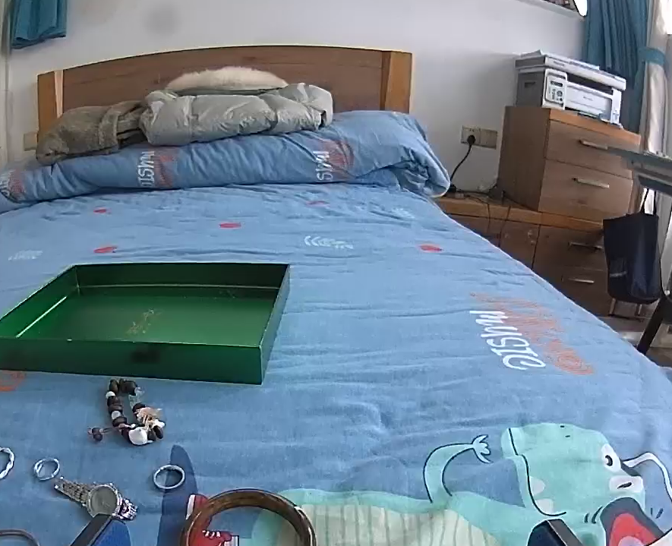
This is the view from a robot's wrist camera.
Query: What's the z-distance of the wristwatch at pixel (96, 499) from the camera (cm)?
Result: 23.0 centimetres from the camera.
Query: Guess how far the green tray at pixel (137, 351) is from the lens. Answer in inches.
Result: About 14.1 inches.
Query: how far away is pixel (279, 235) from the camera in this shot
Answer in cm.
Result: The camera is 83.7 centimetres from pixel (279, 235).
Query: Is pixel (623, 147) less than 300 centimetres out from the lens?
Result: yes
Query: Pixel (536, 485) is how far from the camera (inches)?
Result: About 10.4 inches.
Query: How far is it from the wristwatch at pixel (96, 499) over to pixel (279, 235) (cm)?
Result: approx 64.1 centimetres
